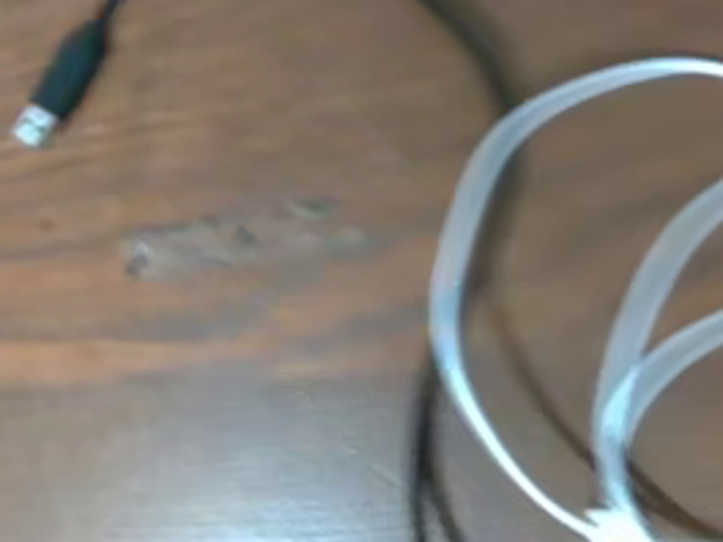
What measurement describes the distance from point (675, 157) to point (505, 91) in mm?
52

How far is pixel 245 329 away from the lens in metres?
0.29

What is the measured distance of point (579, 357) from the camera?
27.0 centimetres

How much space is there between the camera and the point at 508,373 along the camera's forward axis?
27.4cm

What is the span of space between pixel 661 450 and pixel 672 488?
1.2 centimetres

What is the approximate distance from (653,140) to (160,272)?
15.7cm

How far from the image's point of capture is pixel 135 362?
11.65 inches

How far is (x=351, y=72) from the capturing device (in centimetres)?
28.2

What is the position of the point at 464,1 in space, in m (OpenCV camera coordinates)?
(0.030, -0.080, 0.276)

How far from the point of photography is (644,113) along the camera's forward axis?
266 millimetres

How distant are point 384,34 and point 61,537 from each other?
0.20m

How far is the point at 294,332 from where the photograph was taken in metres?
0.29

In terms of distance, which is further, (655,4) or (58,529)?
(58,529)

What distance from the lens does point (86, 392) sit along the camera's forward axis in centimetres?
30.0

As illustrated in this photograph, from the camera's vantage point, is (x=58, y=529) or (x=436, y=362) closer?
(x=436, y=362)

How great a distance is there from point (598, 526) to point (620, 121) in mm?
119

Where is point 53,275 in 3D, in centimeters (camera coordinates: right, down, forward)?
(-10.7, 0.1, 30.1)

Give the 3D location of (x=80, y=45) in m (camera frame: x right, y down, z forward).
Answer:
(-0.094, -0.076, 0.295)

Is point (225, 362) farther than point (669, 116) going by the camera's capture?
Yes

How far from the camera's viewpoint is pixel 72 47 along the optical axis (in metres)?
0.30
